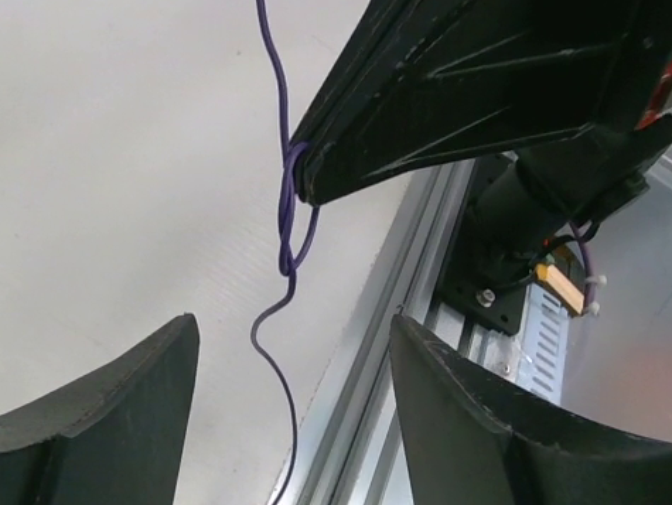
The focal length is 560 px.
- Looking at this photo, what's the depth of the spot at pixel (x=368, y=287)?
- 39.0 centimetres
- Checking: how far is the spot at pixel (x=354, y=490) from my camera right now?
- 30.4 centimetres
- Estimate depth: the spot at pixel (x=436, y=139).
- 13.8 centimetres
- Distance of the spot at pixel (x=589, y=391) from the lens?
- 43.1 centimetres
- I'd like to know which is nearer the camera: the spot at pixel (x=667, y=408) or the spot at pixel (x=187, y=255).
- The spot at pixel (x=187, y=255)
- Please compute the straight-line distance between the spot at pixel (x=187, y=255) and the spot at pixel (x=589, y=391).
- 31.6 centimetres
